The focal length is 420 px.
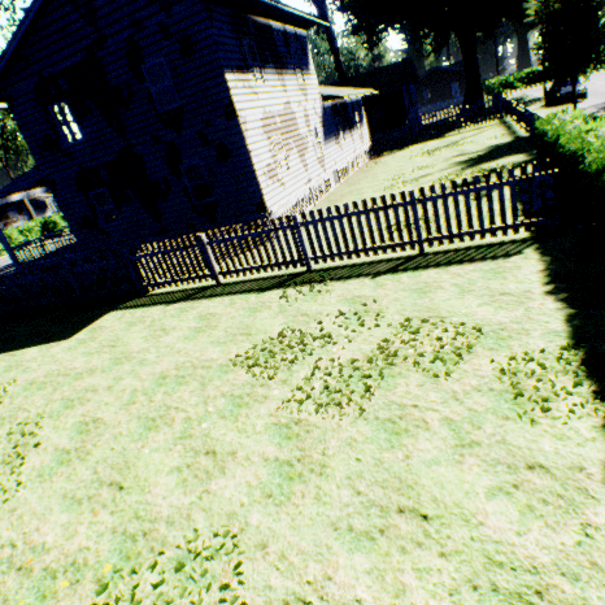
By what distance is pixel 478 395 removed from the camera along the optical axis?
5.29 metres

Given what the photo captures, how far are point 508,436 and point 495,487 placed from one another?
72 centimetres

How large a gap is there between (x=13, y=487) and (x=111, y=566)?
2947 mm

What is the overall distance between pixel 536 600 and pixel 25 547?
563 centimetres

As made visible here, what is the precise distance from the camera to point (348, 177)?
26672mm

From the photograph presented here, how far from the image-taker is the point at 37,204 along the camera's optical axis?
55.9m

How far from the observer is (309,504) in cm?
452

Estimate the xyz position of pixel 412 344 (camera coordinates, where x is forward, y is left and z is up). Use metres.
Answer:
(6.67, -1.78, -0.68)

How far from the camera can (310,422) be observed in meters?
5.76

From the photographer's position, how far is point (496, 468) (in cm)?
425

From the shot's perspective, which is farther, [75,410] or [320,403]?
[75,410]

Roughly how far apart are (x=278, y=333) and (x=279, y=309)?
1333 millimetres

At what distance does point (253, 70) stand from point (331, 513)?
67.9 ft

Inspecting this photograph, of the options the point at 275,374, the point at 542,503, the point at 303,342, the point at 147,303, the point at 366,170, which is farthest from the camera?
the point at 366,170

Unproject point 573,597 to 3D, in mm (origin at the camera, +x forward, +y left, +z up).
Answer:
(3064, -2029, -2210)

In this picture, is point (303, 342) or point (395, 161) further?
point (395, 161)

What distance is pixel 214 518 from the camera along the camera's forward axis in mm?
4723

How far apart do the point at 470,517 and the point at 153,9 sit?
16.8m

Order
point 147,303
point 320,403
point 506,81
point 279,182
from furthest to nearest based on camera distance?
1. point 506,81
2. point 279,182
3. point 147,303
4. point 320,403

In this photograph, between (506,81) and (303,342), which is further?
(506,81)

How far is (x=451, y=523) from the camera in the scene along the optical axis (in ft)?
12.7

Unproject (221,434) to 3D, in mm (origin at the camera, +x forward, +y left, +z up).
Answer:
(6099, 1179, -1925)

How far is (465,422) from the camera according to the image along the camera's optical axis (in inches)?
194
